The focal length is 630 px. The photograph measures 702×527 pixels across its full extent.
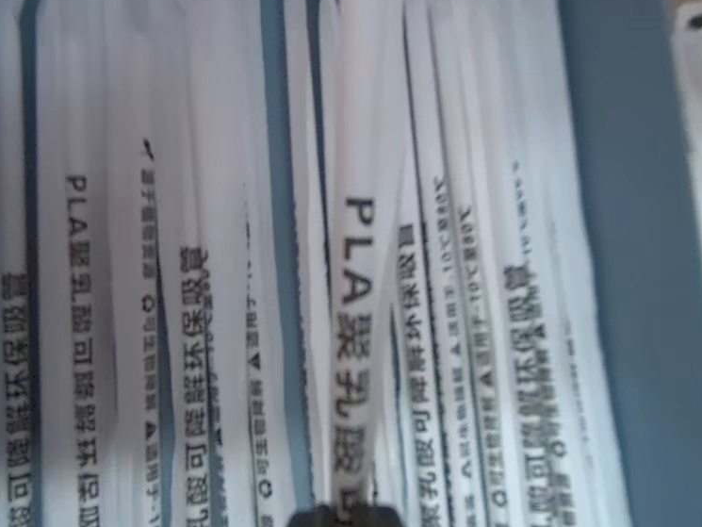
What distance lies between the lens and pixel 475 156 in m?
0.17

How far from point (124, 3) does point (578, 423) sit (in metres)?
0.15

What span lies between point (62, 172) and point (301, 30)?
6.9 cm

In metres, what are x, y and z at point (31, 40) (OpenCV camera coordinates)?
(-0.080, -0.053, 0.152)

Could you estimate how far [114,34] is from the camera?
154 mm

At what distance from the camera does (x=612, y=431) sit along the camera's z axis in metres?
0.18

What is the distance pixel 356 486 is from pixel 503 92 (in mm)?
110

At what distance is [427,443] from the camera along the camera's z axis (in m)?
0.17

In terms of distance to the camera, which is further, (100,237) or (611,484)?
(611,484)

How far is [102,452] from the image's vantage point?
0.516 ft

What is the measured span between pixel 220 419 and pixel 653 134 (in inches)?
4.96

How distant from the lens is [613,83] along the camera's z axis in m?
0.16

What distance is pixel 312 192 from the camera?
0.16m

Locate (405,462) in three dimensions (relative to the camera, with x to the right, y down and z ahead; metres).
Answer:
(0.014, 0.047, 0.172)

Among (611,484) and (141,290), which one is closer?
(141,290)

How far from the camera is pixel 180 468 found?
159 mm

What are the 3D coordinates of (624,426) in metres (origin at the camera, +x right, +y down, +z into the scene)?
(0.073, 0.040, 0.178)

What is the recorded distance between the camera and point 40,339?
157 millimetres

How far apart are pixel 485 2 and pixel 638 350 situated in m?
0.09

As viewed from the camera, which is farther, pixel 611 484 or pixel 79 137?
pixel 611 484
